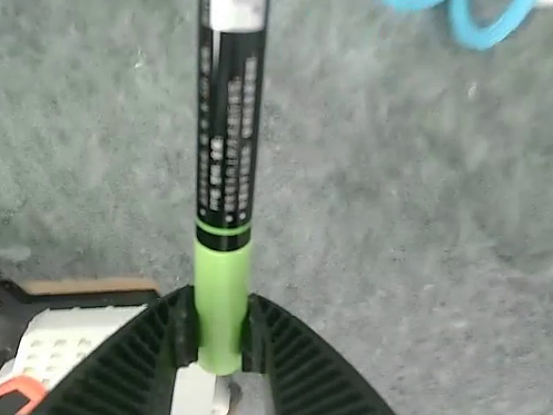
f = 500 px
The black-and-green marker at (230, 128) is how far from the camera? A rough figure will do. Around 95 mm.
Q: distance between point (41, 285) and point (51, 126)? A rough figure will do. Around 77 mm.
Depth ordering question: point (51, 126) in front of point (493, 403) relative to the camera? Yep.
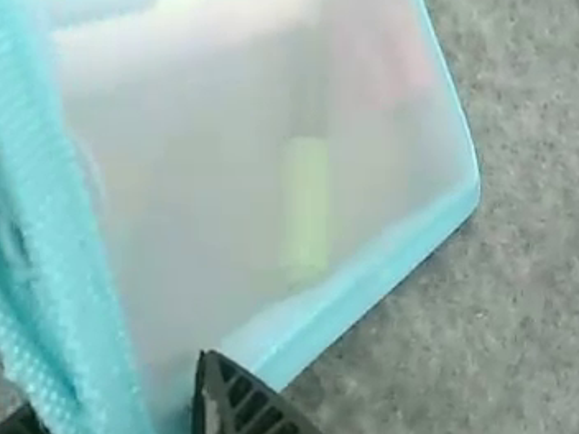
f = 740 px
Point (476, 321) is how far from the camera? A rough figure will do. Around 254 mm.
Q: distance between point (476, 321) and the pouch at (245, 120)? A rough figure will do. Around 110 mm.
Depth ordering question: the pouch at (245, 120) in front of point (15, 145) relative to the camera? Nope.
